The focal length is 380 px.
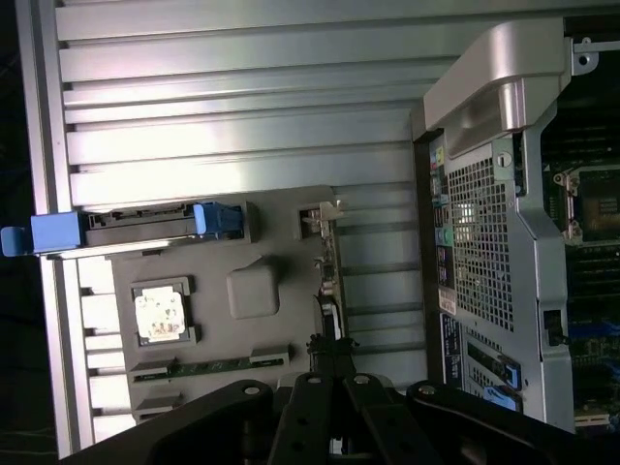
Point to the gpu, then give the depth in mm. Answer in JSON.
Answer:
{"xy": [327, 276], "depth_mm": 301}

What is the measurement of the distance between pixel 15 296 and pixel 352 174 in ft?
4.373

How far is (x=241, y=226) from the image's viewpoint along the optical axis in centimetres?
32.3

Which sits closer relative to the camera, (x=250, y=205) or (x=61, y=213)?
(x=61, y=213)

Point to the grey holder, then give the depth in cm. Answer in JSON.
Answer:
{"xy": [281, 325], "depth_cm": 36.9}

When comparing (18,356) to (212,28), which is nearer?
(212,28)

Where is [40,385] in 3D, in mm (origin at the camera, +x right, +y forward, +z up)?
(-891, 1249, -490)

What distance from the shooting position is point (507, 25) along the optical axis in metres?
0.203

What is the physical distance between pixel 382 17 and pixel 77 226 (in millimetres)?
326

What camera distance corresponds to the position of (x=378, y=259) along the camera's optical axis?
375mm

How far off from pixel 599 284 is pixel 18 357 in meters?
1.555

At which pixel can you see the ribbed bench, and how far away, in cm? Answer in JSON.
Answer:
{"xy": [242, 97], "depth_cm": 36.7}

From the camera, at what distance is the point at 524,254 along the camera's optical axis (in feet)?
0.703

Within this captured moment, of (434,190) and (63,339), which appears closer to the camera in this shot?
(434,190)

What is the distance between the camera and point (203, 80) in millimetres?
367

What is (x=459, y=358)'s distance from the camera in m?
0.358

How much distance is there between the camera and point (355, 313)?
377 mm

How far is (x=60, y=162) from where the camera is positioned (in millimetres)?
368

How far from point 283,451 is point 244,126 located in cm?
33.6

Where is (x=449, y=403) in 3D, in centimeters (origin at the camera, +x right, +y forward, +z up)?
(3.6, 9.6, -4.2)
